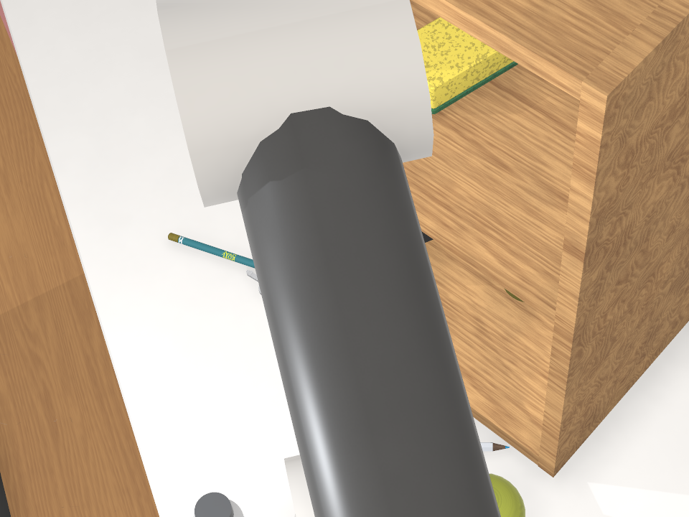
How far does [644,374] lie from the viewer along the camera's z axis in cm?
120.3

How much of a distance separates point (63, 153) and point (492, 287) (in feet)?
1.56

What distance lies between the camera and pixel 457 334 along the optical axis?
4.002ft

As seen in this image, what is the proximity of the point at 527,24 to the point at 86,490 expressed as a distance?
1.38m

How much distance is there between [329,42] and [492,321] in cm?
72.4

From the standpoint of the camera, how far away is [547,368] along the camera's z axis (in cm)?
119.4

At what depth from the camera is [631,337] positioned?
1087 mm

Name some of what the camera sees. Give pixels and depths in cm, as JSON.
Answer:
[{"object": "pen", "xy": [211, 250], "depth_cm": 130.3}]

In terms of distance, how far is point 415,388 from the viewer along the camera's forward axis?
50.5 centimetres

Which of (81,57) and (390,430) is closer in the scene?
(390,430)

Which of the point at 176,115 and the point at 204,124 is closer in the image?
the point at 204,124

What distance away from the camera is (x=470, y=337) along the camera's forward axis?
3.994ft

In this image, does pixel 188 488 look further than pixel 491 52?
Yes

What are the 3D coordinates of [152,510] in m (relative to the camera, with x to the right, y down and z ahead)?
(-0.278, 0.364, 1.933)

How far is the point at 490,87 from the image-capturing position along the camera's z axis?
41.56 inches

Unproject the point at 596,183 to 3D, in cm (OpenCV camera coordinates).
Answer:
(15.0, -4.5, 79.6)

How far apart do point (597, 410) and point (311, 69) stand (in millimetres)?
687

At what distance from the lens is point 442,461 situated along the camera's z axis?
1.636ft
